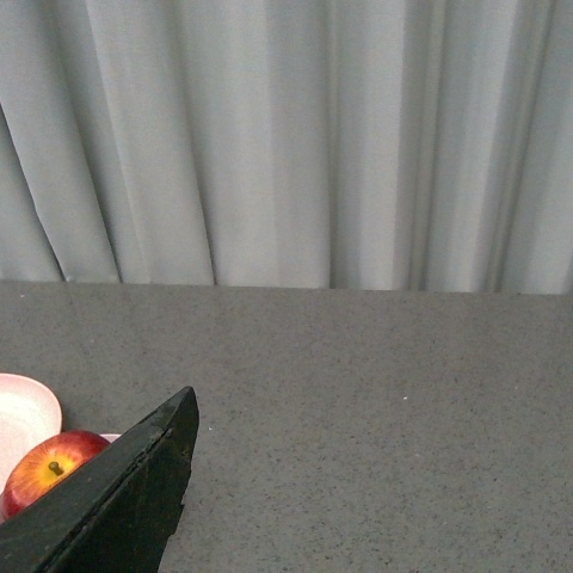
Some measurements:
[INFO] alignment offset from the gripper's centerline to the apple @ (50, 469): 19.9 cm left and 18.1 cm down
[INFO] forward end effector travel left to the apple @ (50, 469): 12.9 cm
